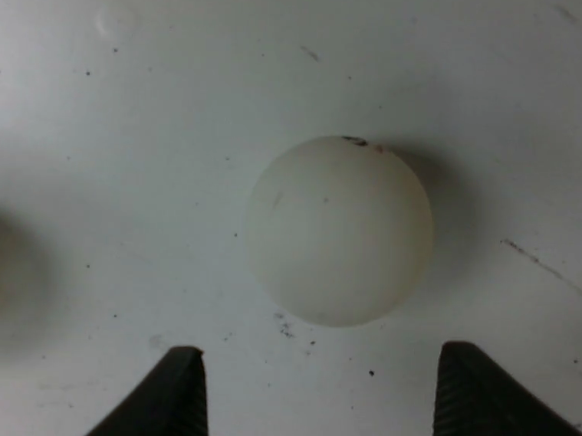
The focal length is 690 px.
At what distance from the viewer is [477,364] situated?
0.10 meters

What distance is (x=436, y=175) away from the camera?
0.548ft

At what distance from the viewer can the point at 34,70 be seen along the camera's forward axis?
0.17 m

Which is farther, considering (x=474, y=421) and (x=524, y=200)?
(x=524, y=200)

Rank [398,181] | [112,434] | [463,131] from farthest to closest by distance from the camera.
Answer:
[463,131]
[398,181]
[112,434]

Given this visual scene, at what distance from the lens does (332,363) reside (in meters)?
0.17

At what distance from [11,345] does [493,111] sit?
0.13m

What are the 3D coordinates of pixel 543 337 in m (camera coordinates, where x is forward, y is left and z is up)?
(0.171, -0.062, -0.029)

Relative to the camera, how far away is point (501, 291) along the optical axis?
0.17 meters

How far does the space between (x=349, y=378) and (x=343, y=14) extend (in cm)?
9.0

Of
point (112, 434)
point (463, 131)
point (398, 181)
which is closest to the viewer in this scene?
point (112, 434)

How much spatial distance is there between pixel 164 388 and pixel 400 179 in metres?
0.07

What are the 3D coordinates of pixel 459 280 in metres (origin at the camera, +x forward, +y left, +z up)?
(0.170, -0.041, -0.015)

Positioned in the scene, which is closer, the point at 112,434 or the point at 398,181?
the point at 112,434

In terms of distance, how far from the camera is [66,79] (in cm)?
17.0

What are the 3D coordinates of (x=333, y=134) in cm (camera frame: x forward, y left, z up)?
(16.8, -1.0, 2.0)

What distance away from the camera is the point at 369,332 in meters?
0.17

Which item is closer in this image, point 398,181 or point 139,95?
point 398,181

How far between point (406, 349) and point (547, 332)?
0.04 meters

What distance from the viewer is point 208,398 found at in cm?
17.9

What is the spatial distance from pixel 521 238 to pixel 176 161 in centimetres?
8.6

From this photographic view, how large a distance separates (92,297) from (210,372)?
36 millimetres

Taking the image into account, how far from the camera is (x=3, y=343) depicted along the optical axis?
0.18 m
